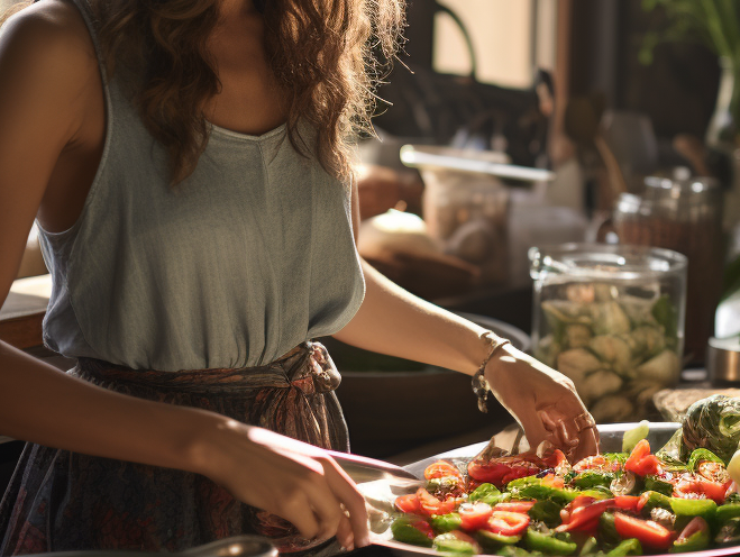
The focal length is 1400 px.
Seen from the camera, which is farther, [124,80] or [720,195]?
[720,195]

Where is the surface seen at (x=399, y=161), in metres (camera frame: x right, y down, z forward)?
(0.06, -0.24, 2.82)

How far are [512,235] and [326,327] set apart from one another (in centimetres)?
126

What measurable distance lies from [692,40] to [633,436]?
2.67m

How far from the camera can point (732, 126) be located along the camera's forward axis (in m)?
3.51

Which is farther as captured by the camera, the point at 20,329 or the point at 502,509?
the point at 20,329

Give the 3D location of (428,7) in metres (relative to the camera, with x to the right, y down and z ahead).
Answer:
(0.14, -0.67, 3.45)

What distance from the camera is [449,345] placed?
5.49ft

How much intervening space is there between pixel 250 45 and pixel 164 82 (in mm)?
224

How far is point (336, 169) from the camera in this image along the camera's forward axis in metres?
1.58

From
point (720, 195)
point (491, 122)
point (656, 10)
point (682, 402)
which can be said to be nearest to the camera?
point (682, 402)

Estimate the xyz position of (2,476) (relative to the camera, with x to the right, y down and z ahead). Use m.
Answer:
(-0.57, 0.31, 2.18)

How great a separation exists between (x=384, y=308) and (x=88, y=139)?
0.45m

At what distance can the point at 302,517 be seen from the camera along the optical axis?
119 cm

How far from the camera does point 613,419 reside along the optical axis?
6.77 ft

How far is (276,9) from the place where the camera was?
5.34 ft

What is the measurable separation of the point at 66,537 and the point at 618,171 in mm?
1650

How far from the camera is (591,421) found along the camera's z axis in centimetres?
162

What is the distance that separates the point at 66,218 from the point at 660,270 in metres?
1.02

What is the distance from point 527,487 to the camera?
1460 millimetres

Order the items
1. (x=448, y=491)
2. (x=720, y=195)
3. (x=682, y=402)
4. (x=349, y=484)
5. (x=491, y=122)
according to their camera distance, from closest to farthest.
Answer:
1. (x=349, y=484)
2. (x=448, y=491)
3. (x=682, y=402)
4. (x=720, y=195)
5. (x=491, y=122)

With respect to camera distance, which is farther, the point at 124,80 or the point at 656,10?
the point at 656,10

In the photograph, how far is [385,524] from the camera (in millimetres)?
1401
